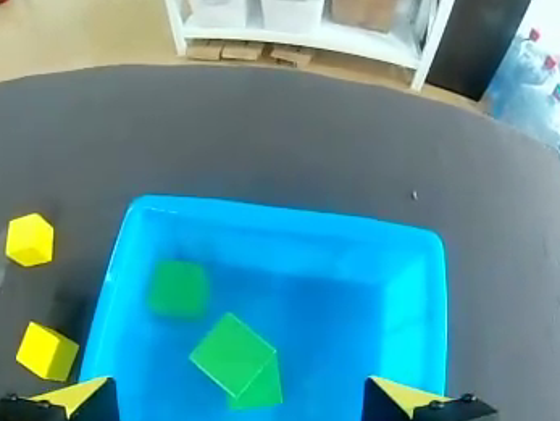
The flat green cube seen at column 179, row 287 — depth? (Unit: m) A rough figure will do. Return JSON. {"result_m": 0.20}
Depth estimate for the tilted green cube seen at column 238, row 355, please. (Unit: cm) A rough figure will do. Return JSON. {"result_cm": 14}
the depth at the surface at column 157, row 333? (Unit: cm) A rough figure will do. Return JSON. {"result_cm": 20}
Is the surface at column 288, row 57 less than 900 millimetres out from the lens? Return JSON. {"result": false}
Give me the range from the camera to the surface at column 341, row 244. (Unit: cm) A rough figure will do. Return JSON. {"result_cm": 17}
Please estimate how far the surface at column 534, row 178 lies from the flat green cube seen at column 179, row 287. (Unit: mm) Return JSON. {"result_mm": 349}
